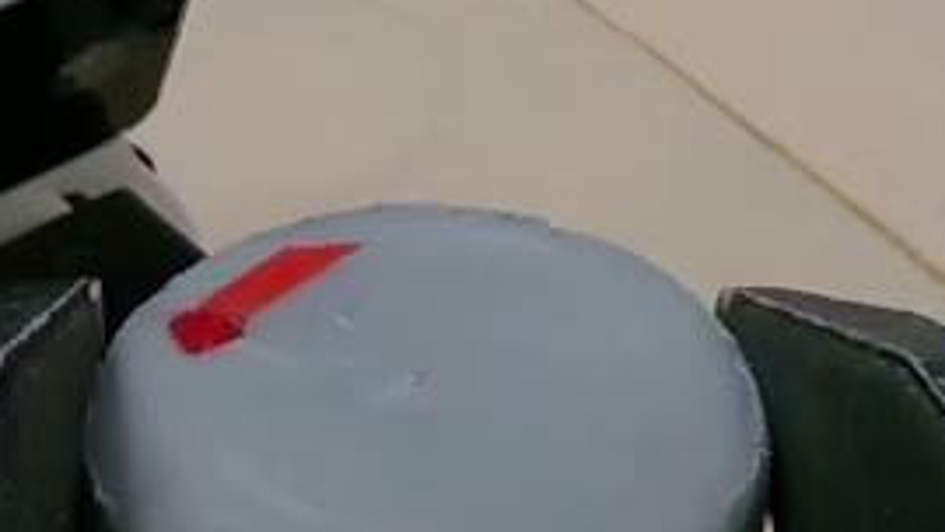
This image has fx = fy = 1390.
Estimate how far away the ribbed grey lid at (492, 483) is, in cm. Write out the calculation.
Physical span: about 4.3 cm
Opposite edges: (96, 483), (761, 483)
Apparent span = 761 - 96 = 665 px
Distance from the camera = focal length * physical span / apparent span = 1390 * 4.3 / 665 = 9.0 cm
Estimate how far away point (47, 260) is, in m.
0.175
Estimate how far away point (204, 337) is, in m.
0.101
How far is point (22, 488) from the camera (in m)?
0.079
